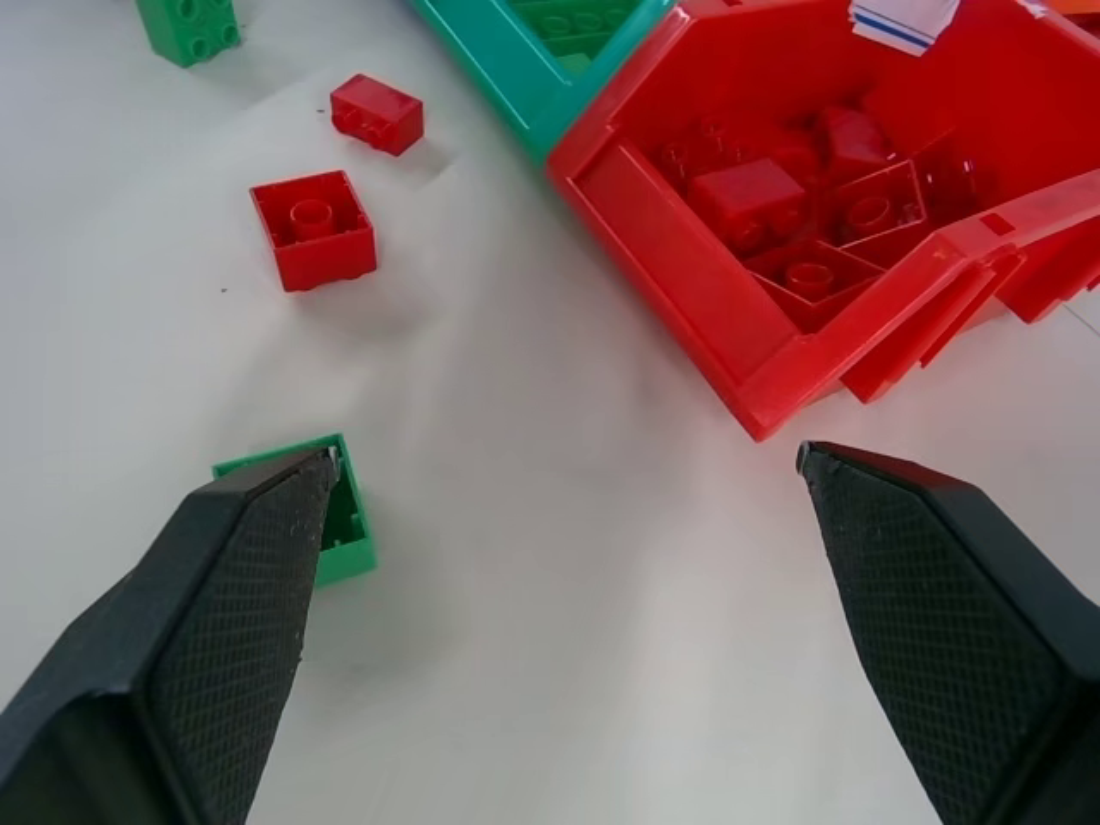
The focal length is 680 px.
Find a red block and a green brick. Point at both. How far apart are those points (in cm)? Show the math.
Red block: pixel (318, 227), depth ~ 22.1 cm
Green brick: pixel (189, 33), depth ~ 27.8 cm
Difference in the image plane ~ 12.0 cm
Depth difference = 27.8 - 22.1 = 5.7 cm
Straight-line distance = sqrt(difference in the image plane**2 + depth difference**2) = sqrt(12.0**2 + 5.7**2) = 13.3 cm
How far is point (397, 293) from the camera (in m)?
0.24
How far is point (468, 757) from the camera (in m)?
0.16
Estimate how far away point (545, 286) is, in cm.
24.8
